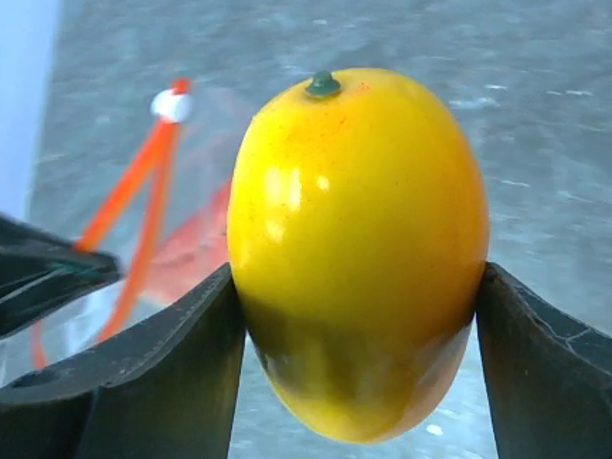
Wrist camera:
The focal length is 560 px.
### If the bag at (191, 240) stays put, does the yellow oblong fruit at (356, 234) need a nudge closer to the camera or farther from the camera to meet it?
farther

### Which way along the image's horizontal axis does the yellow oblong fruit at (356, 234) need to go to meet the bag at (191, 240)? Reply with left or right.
left

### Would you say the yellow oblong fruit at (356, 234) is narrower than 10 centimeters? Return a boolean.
true

